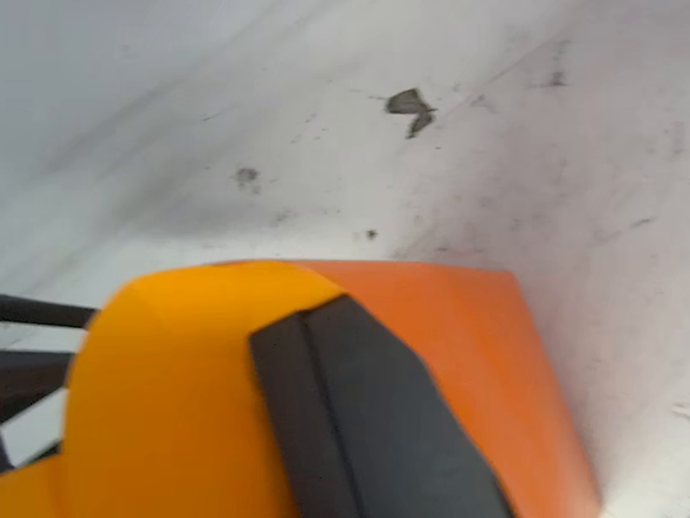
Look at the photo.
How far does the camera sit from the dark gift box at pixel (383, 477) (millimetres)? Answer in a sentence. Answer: The distance from the camera to the dark gift box at pixel (383, 477) is 204 mm.
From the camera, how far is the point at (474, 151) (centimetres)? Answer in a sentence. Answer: Seen from the camera, the point at (474, 151) lies at a depth of 32.7 cm.
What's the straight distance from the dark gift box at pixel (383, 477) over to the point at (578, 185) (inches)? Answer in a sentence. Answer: A straight line from the dark gift box at pixel (383, 477) to the point at (578, 185) would be 7.0 in long.
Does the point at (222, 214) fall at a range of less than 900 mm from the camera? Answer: Yep.
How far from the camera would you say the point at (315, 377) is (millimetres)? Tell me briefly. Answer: The point at (315, 377) sits 219 mm from the camera.
